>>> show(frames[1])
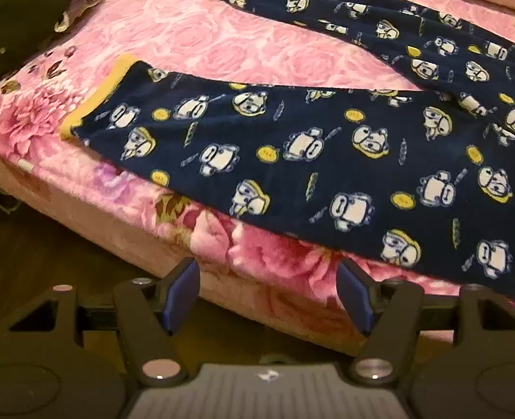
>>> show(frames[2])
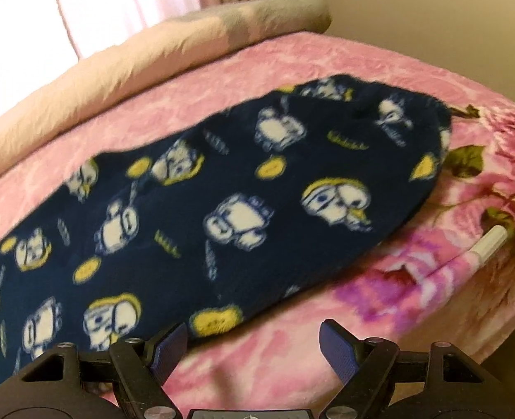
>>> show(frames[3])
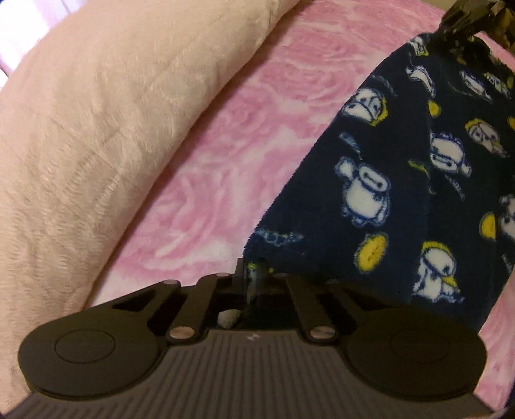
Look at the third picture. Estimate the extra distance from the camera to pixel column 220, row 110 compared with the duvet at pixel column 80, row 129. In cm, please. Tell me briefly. About 7.8 centimeters further away.
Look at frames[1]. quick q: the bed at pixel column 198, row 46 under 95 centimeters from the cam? yep
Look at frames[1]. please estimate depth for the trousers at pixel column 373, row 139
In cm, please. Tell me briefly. The trousers at pixel column 373, row 139 sits about 49.3 centimeters away.
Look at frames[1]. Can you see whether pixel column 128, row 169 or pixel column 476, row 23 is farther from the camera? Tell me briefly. Pixel column 476, row 23 is deeper.
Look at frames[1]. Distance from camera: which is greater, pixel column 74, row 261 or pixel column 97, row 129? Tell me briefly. I'd go with pixel column 74, row 261.
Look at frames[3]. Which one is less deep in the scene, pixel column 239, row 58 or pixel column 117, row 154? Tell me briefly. Pixel column 117, row 154 is nearer.
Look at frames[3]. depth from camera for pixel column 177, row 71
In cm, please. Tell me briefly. 20.2 centimeters or so.
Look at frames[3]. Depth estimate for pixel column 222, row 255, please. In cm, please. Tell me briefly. Pixel column 222, row 255 sits about 18.7 centimeters away.
